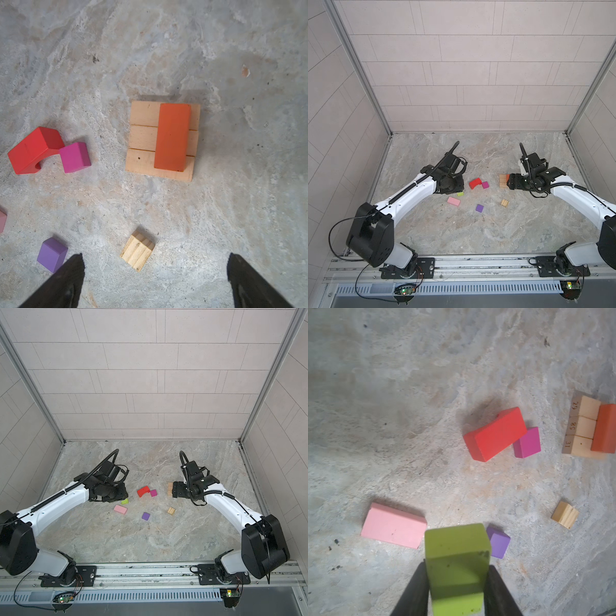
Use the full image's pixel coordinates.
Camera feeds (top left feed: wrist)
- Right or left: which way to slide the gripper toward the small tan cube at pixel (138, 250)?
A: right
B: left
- B
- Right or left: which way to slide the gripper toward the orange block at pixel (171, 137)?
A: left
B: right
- B
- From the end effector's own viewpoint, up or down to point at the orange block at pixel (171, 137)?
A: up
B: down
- A
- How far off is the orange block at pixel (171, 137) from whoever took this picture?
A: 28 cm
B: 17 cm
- B
